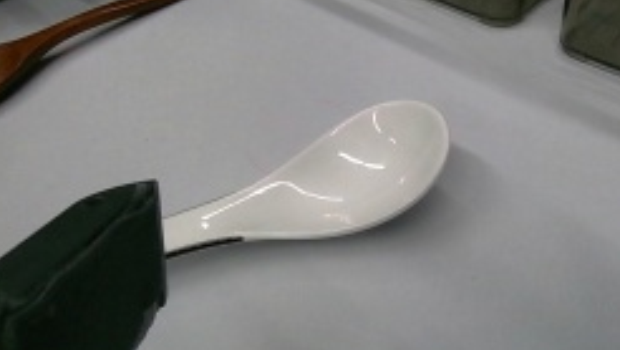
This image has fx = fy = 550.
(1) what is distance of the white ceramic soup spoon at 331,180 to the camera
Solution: 6.6 in
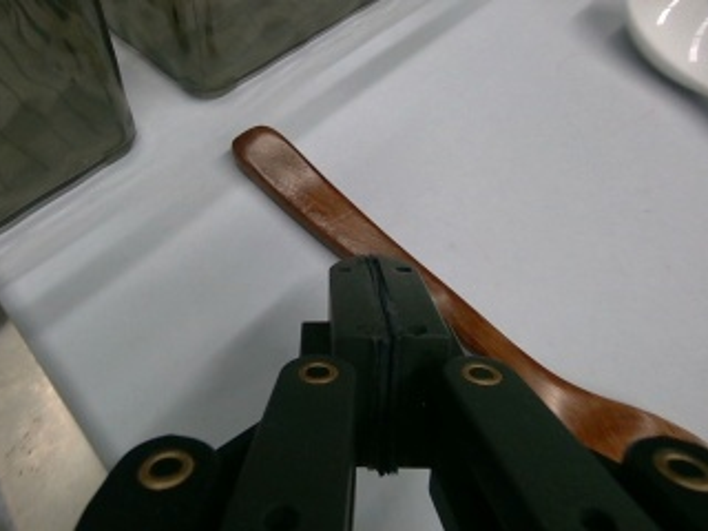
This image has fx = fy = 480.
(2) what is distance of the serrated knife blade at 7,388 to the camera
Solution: 4.1 in
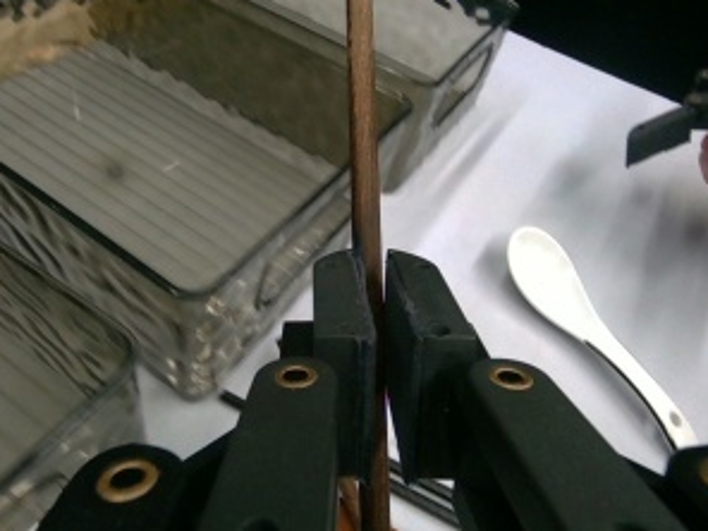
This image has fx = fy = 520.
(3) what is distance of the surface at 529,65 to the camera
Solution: 18.3 in
